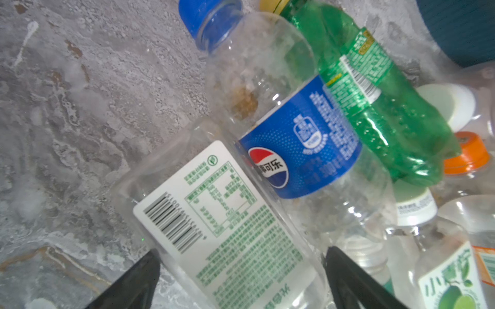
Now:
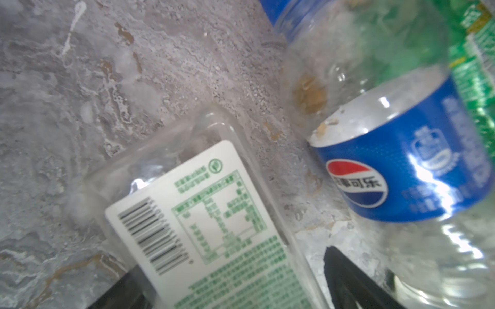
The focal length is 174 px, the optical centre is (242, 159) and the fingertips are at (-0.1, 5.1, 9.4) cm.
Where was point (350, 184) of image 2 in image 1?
[265, 169]
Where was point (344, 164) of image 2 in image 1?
[256, 152]
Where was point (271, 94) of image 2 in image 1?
[208, 100]
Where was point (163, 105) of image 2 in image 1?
[109, 110]
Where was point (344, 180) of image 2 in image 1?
[261, 166]
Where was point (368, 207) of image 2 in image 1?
[281, 186]
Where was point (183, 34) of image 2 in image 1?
[128, 50]
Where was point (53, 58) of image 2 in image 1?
[6, 69]
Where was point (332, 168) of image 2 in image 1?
[252, 157]
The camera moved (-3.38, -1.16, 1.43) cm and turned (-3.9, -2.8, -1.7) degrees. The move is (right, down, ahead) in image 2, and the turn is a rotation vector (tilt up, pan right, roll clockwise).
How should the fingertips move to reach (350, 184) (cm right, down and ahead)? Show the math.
Same point in image 1: (265, 169)
Lens distortion: small
With the camera's turn undone = (265, 169) rotated by (3.9, 2.8, 1.7) degrees = (274, 158)
Disparity in x = 274 - 350 = -76 px
Pixels from centre = 274 - 242 = 32 px
Depth = (focal length * move right - pixels from centre * move ahead) / disparity = (174 * (-3.38) - 32 * 1.43) / (-76) = (-588.12 - 45.76) / (-76) = -633.88 / (-76) = 8.3 cm
Right of the camera = (x - centre x) * depth / focal length = (350 - 242) * 8.3 / 174 = 5.2 cm
Down from the camera = (y - centre y) * depth / focal length = (184 - 159) * 8.3 / 174 = 1.2 cm
Offset = (right, down, depth) - fingertips = (5.2, 1.2, 8.3) - (-0.1, 5.1, 9.4) = (5.3, -3.9, -1.1) cm
If I closed now, would that point be between the fingertips? no
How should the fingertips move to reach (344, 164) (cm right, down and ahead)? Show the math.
Same point in image 1: (256, 152)
Lens distortion: small
With the camera's turn undone = (256, 152) rotated by (3.9, 2.8, 1.7) degrees = (265, 141)
Disparity in x = 265 - 344 = -79 px
Pixels from centre = 265 - 242 = 23 px
Depth = (focal length * move right - pixels from centre * move ahead) / disparity = (174 * (-3.38) - 23 * 1.43) / (-79) = (-588.12 - 32.89) / (-79) = -621.01 / (-79) = 7.9 cm
Right of the camera = (x - centre x) * depth / focal length = (344 - 242) * 7.9 / 174 = 4.6 cm
Down from the camera = (y - centre y) * depth / focal length = (164 - 159) * 7.9 / 174 = 0.2 cm
Offset = (right, down, depth) - fingertips = (4.6, 0.2, 7.9) - (-0.1, 5.1, 9.4) = (4.7, -4.9, -1.5) cm
If I closed now, would that point be between the fingertips? no
